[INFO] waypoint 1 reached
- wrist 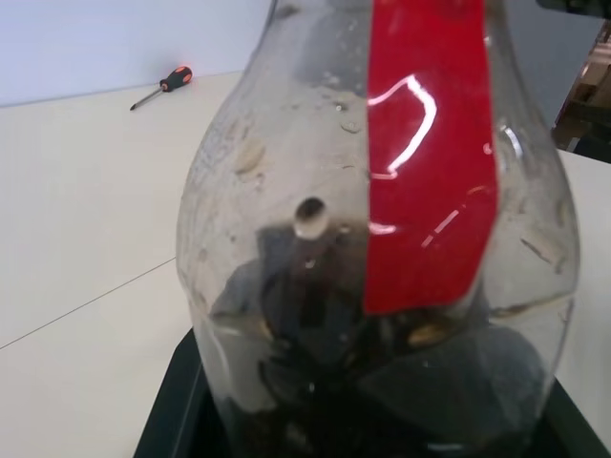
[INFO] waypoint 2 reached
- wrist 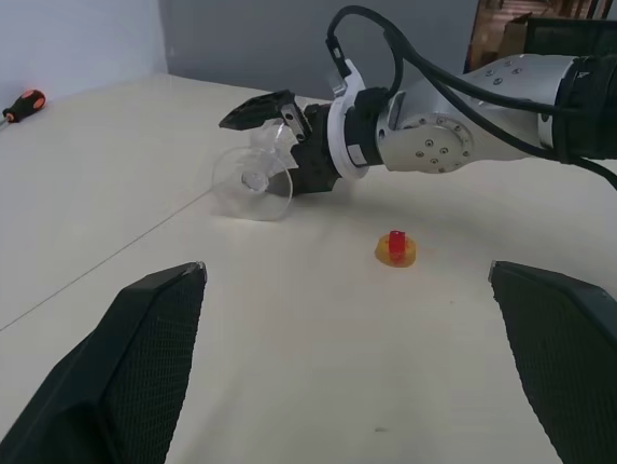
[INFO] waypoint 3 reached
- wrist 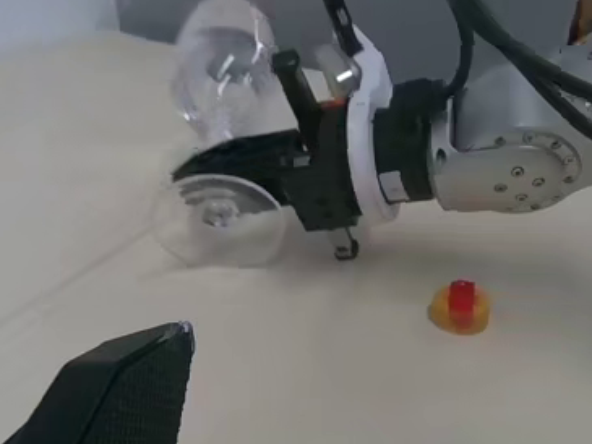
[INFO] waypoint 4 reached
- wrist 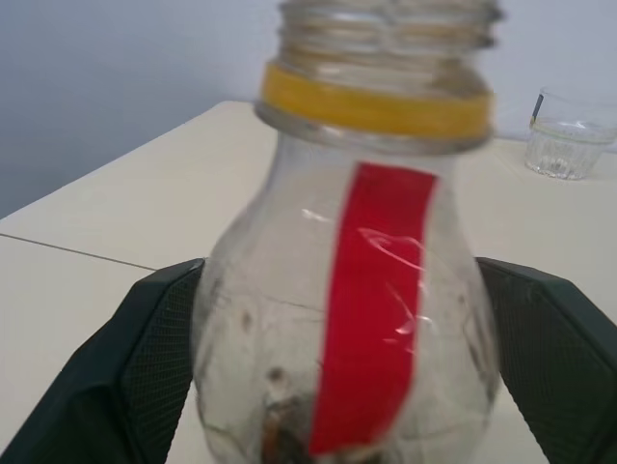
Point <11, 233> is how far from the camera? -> 0.254 meters
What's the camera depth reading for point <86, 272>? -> 0.227 meters
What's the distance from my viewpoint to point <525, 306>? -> 0.074 meters
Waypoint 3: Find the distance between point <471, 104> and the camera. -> 0.281 meters
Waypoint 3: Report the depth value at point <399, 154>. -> 0.290 meters
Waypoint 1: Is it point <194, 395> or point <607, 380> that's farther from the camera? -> point <607, 380>
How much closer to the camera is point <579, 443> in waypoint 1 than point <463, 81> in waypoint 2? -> 0.197 meters
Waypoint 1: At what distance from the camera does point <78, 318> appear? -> 0.223 meters
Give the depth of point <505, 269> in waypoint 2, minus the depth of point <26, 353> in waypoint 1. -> -0.104 meters
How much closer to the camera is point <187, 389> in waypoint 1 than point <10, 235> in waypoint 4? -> 0.188 meters
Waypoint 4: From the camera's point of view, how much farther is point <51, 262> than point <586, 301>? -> 0.163 meters
